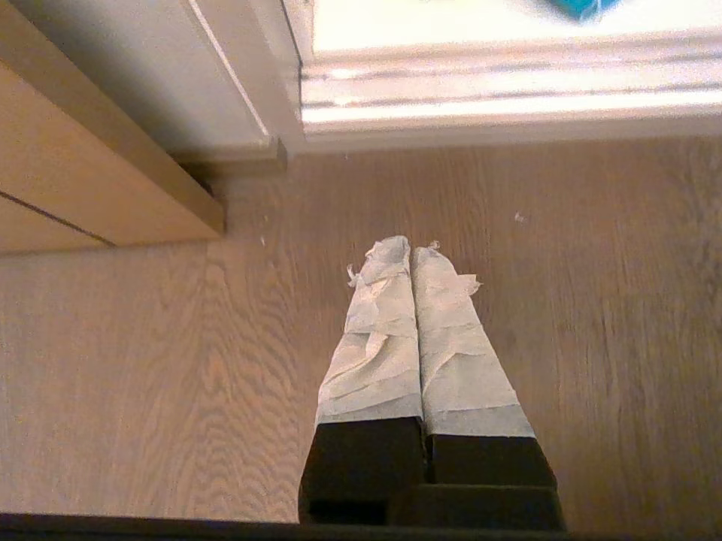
The spot at (x=612, y=324) is farther from the camera than the spot at (x=83, y=104) by 27.3 cm.
The z-distance from the camera to the spot at (x=114, y=277) is 71.5 cm.
Looking at the spot at (x=63, y=424) and the spot at (x=231, y=55), what sits nearer the lens is the spot at (x=231, y=55).
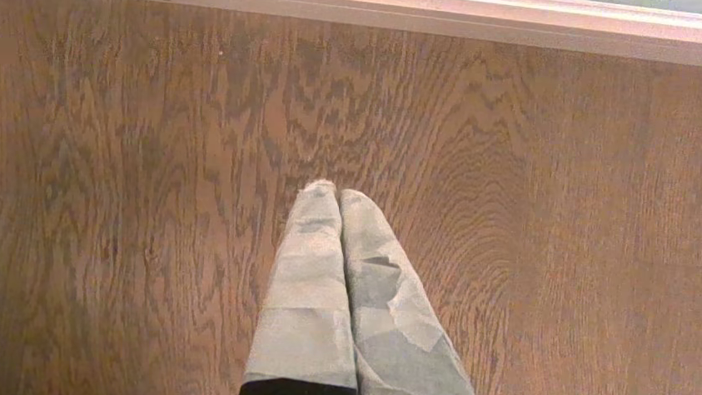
The spot at (x=695, y=77) is farther from the camera than the spot at (x=127, y=142) by 10.3 cm.
The z-distance from the camera to the spot at (x=11, y=103) is 55.6 cm.
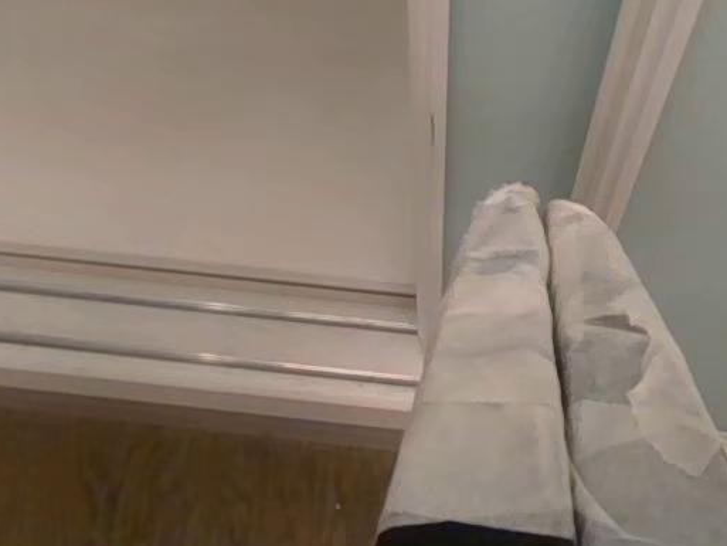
The z-distance from the camera to the spot at (x=373, y=212) is 74.5 cm.
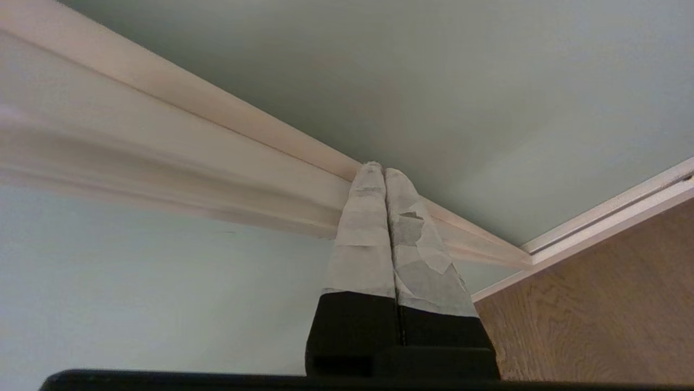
The z-distance from the camera to the spot at (x=565, y=338) is 71.3 cm.
